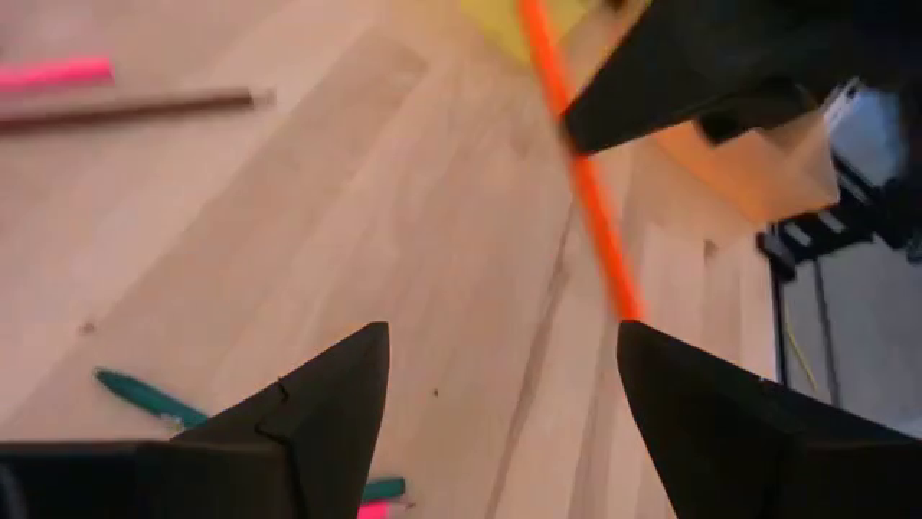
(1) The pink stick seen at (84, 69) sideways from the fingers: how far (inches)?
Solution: 7.3 inches to the left
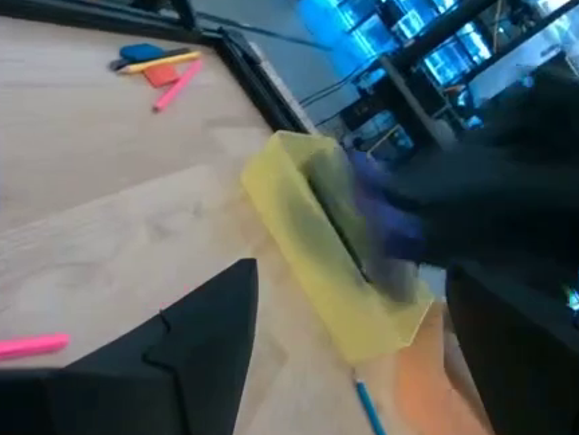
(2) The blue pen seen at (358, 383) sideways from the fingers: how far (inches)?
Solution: 1.3 inches to the right
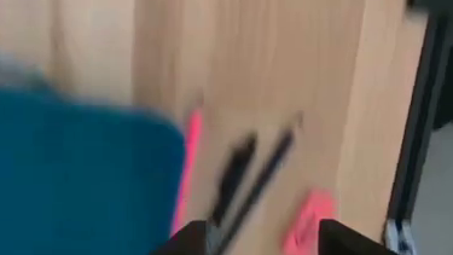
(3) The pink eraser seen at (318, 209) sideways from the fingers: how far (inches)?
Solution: 2.1 inches to the right
